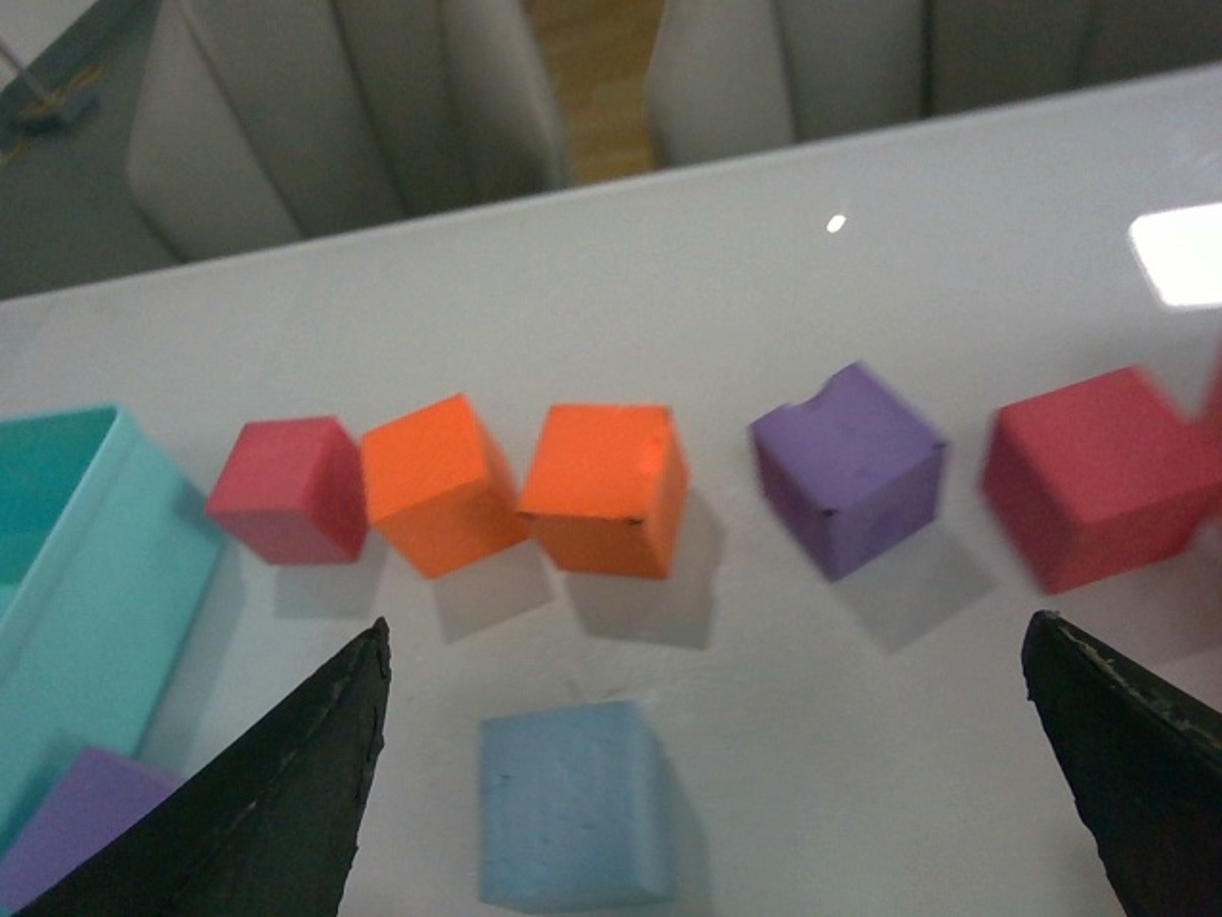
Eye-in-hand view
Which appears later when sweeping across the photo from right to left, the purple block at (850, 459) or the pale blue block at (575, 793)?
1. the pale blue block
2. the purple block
1. the pale blue block
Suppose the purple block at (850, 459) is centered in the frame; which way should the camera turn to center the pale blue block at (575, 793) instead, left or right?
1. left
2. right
1. left
